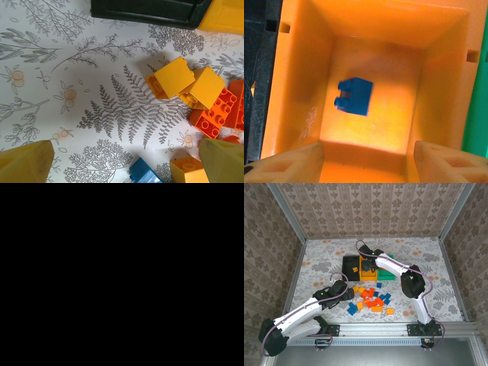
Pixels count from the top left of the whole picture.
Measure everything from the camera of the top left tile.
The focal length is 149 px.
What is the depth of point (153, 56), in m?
0.188
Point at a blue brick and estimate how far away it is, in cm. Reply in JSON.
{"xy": [144, 173], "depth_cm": 14.8}
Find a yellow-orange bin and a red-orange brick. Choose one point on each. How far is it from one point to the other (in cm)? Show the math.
Yellow-orange bin: pixel (225, 15), depth ~ 16.1 cm
Red-orange brick: pixel (211, 116), depth ~ 17.1 cm
Gap in the image plane ~ 11.3 cm
Depth gap = 17.1 - 16.1 = 1.0 cm
Total distance = sqrt(gap in the image plane**2 + depth gap**2) = sqrt(11.3**2 + 1.0**2) = 11.3 cm
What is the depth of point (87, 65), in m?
0.172
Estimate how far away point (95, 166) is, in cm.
16.6
